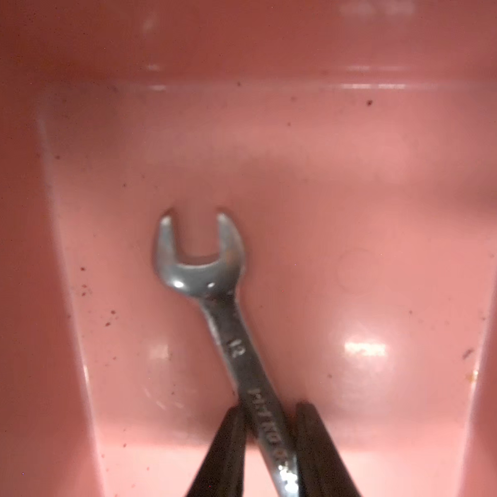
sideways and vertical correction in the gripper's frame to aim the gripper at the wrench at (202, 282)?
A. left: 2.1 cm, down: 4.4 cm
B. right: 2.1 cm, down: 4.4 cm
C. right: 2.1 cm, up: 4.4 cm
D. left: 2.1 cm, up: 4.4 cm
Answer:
D.
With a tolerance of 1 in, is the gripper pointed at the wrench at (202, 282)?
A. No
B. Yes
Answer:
A.
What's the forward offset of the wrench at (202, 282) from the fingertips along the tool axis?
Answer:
0.7 cm
